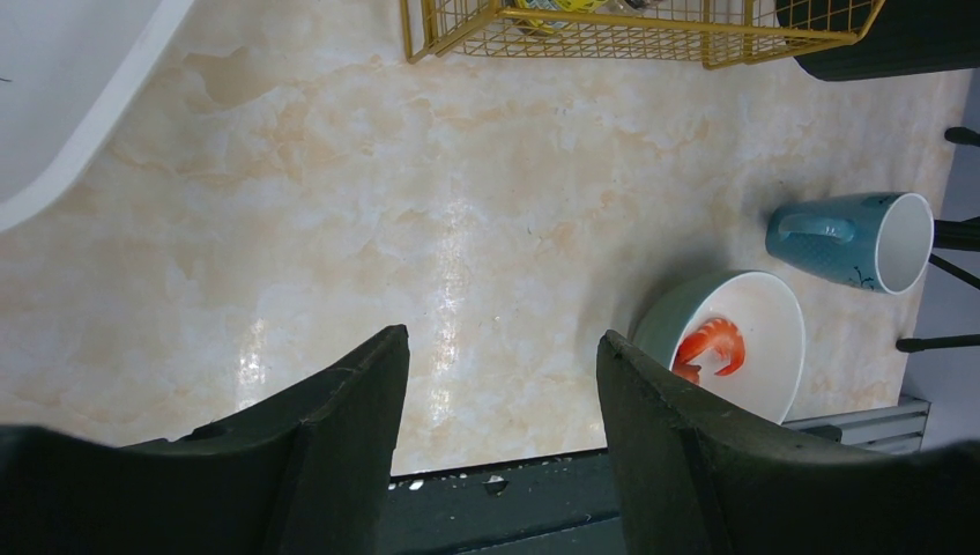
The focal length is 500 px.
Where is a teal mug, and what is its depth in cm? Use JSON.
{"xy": [855, 236], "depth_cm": 38.8}
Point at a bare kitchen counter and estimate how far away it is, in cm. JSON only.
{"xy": [462, 209], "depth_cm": 33.5}
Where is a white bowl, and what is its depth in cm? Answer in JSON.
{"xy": [772, 342], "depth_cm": 42.5}
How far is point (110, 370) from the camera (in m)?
0.26
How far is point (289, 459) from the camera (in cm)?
6.8
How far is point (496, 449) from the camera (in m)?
0.38
